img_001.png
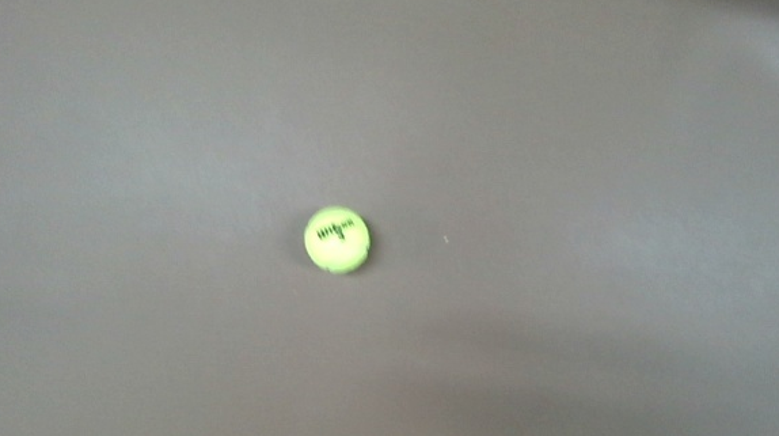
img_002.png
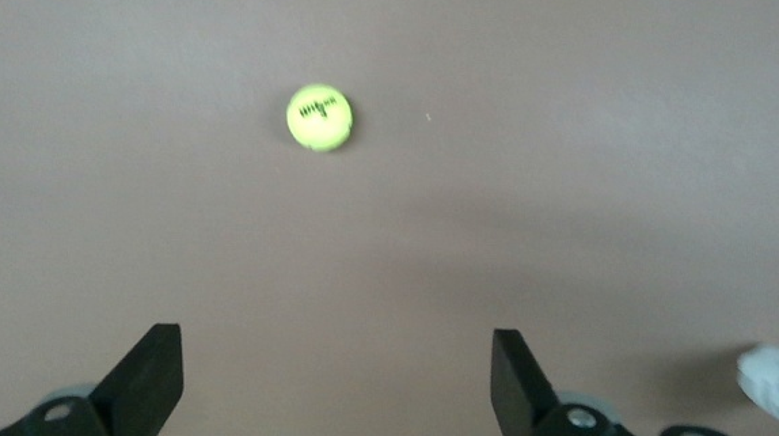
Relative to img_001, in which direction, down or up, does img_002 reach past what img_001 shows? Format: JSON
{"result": "down"}
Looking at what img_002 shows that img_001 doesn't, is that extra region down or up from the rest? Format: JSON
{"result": "down"}
